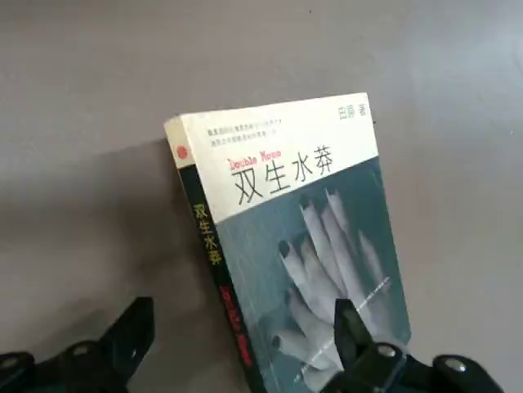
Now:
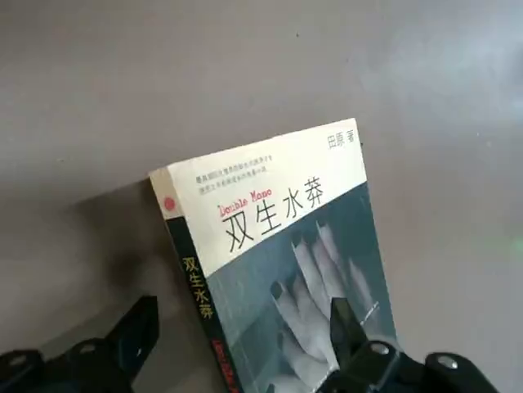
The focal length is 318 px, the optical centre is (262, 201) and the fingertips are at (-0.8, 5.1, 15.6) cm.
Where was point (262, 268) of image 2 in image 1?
[270, 224]
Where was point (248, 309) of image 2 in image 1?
[255, 261]
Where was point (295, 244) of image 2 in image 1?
[303, 207]
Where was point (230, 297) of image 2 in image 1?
[238, 246]
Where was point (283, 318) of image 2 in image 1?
[290, 277]
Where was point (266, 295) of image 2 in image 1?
[274, 251]
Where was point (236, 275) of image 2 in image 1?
[244, 226]
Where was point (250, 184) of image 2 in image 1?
[260, 144]
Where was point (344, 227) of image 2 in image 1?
[354, 198]
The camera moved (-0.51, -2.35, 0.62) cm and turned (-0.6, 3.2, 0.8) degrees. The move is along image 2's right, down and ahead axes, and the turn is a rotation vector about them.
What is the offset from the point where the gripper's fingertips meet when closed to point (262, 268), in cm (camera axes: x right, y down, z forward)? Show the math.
Same point in image 1: (270, 224)
Lens distortion: small
Without the rotation = (270, 224) rotated by (0.6, -3.2, -0.8) degrees = (253, 221)
Parallax in y = 221 - 268 = -47 px
Pixels from centre = 221 - 201 = 20 px
Depth = (focal length × move down - pixels from centre × move ahead) / parallax = (318 × (-2.35) - 20 × 0.62) / (-47) = (-747.3 - 12.4) / (-47) = -759.7 / (-47) = 16.2 cm
Right of the camera = (x - centre x) × depth / focal length = (262 - 262) × 16.2 / 318 = 0.0 cm
Down from the camera = (y - centre y) × depth / focal length = (268 - 201) × 16.2 / 318 = 3.4 cm
Offset = (right, down, depth) - fingertips = (0.0, 3.4, 16.2) - (-0.8, 5.1, 15.6) = (0.8, -1.7, 0.6) cm
Between the fingers? maybe
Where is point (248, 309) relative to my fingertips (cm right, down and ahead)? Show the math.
Same point in image 1: (255, 261)
Lens distortion: small
Without the rotation = (255, 261) rotated by (0.6, -3.2, -0.8) degrees = (238, 258)
Parallax in y = 258 - 309 = -51 px
Pixels from centre = 258 - 201 = 57 px
Depth = (focal length × move down - pixels from centre × move ahead) / parallax = (318 × (-2.35) - 57 × 0.62) / (-51) = (-747.3 - 35.34) / (-51) = -782.64 / (-51) = 15.3 cm
Right of the camera = (x - centre x) × depth / focal length = (248 - 262) × 15.3 / 318 = -0.7 cm
Down from the camera = (y - centre y) × depth / focal length = (309 - 201) × 15.3 / 318 = 5.2 cm
Offset = (right, down, depth) - fingertips = (-0.7, 5.2, 15.3) - (-0.8, 5.1, 15.6) = (0.1, 0.1, -0.3) cm
Between the fingers? yes
